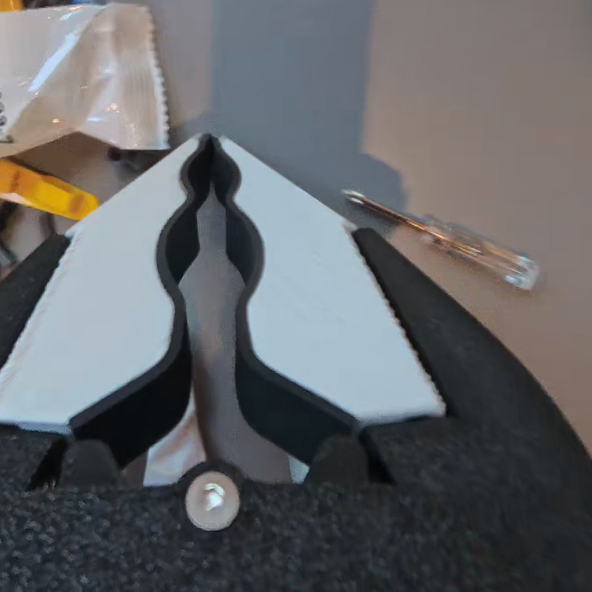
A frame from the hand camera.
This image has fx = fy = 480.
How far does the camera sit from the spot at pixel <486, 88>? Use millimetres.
143 millimetres

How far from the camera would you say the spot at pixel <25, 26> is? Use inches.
4.5 inches

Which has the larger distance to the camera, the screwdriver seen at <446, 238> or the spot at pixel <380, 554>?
the screwdriver seen at <446, 238>

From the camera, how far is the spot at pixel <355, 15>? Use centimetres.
13.5 centimetres

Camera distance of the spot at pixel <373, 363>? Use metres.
0.078 metres

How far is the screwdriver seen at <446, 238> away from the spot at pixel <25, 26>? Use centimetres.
13.9 centimetres

